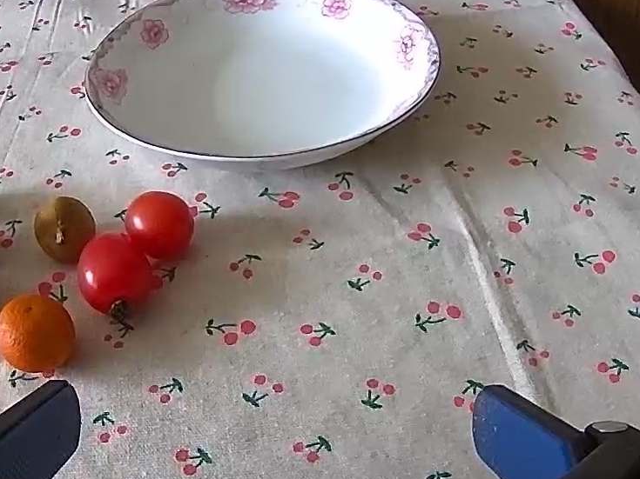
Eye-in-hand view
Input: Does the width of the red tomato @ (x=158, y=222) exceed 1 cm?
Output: yep
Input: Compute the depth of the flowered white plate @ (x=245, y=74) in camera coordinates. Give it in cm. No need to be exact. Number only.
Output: 36
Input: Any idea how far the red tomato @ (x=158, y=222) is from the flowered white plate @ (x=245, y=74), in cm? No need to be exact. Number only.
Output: 13
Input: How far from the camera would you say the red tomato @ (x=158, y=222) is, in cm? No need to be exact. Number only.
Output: 26
